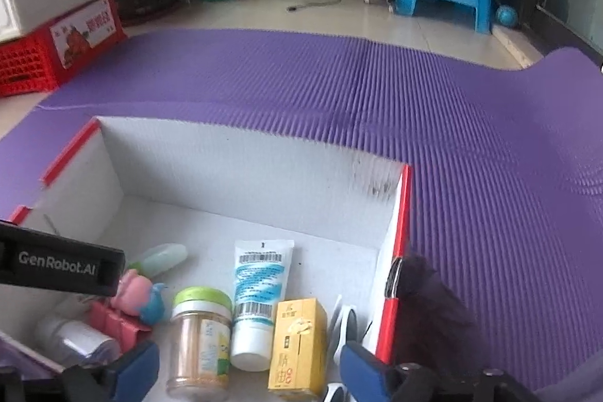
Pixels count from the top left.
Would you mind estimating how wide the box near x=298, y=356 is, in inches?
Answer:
Around 1.5 in across.
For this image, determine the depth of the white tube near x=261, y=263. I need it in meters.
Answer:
The depth is 0.321 m.
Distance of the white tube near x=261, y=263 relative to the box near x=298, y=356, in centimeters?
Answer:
Approximately 9.4 cm.
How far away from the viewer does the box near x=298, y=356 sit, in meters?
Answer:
Depth: 0.254 m.
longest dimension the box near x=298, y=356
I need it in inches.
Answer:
I'd say 2.8 in.
